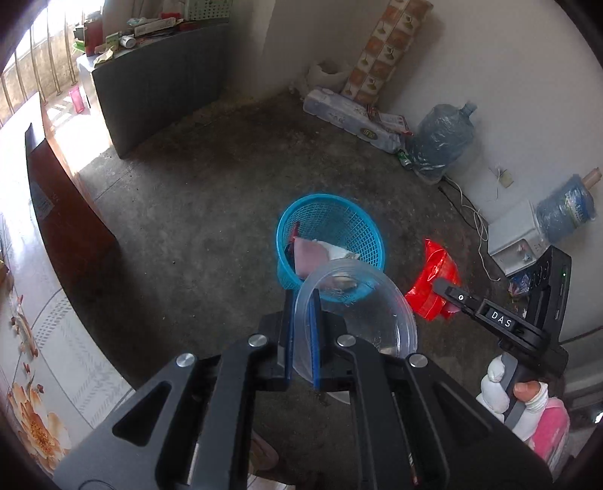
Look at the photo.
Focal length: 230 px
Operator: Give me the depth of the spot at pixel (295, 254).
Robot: about 51.2 cm
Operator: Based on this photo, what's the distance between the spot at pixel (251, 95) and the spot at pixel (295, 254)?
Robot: about 86.5 cm
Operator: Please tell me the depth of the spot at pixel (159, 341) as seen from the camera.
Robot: about 47.4 cm
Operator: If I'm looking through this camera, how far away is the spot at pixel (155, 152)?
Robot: about 69.1 cm
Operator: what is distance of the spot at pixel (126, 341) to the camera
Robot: about 43.9 cm
